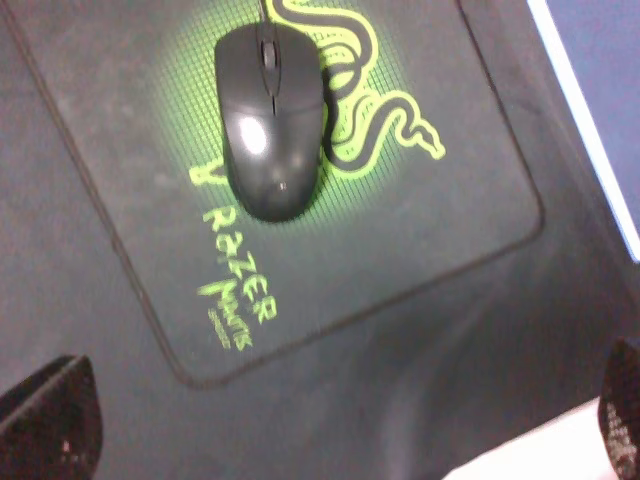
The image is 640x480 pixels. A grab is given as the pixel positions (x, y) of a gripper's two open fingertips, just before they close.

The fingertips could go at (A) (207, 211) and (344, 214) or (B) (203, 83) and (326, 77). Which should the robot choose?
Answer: B

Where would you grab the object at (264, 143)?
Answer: [[199, 127], [337, 120]]

